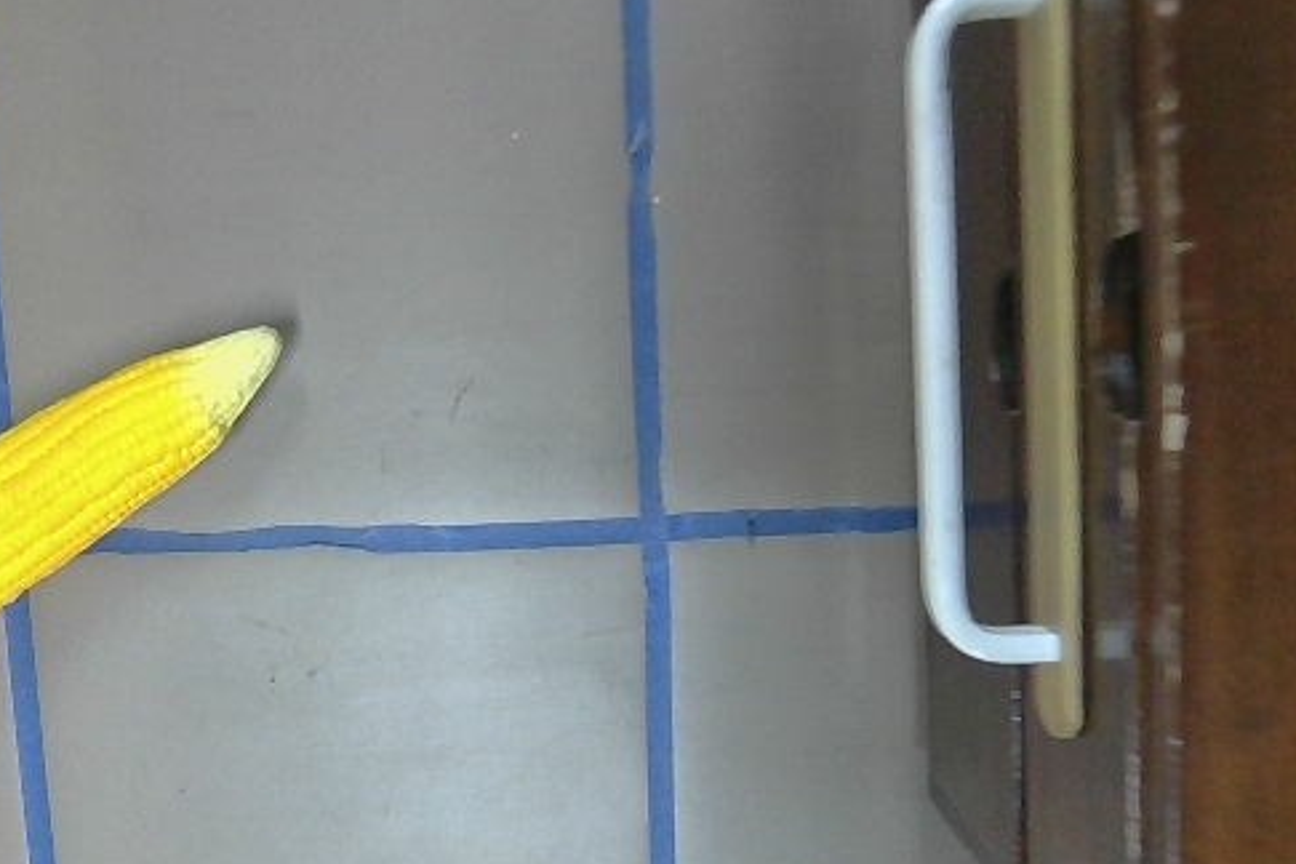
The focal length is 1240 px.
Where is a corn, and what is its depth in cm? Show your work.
Location: (44, 489)
Edge pixels: (4, 433), (81, 548)
Size in pixels = √((81 − 4)² + (548 − 433)²) = 138 px
Actual size ≈ 4.7 cm
Distance = focal length × actual size ÷ size in pixels = 1240 × 4.7 ÷ 138 = 42.2 cm
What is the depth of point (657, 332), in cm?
46.1
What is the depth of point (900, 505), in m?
0.47
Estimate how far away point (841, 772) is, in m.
0.49
